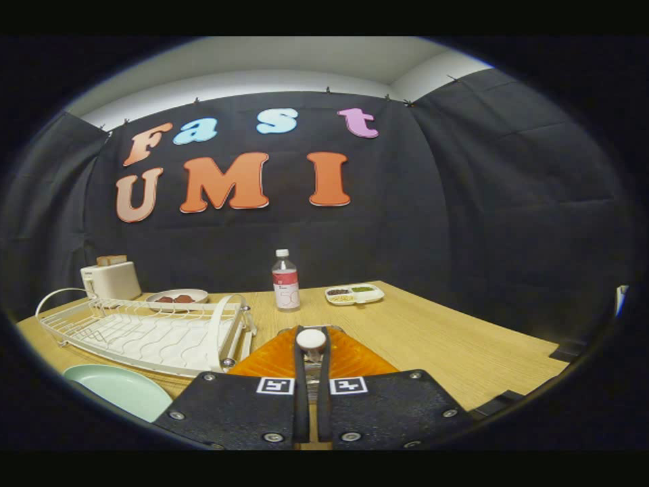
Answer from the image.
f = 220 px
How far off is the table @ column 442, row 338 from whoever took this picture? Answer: 31.7 cm
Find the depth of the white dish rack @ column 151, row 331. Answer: 32.3 cm
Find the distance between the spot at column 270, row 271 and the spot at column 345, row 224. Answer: 34.0 cm
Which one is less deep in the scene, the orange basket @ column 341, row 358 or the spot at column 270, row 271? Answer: The orange basket @ column 341, row 358
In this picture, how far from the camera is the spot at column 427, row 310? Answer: 46.1 cm
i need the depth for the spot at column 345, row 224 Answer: 82.2 cm
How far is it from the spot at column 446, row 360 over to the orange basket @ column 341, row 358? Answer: 26.7 cm
